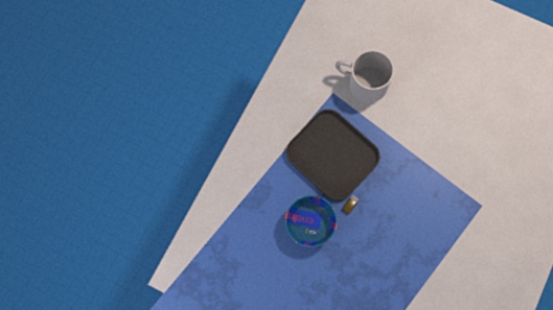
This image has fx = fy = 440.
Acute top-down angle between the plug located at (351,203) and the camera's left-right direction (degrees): 53
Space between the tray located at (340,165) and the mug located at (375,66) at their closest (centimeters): 5
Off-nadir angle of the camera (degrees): 15
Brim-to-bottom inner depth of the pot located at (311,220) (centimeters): 4
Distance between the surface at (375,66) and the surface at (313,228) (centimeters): 38
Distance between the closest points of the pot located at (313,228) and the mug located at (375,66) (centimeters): 23
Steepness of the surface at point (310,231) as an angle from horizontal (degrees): 0
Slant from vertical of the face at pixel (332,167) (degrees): 90
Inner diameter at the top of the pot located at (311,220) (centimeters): 10
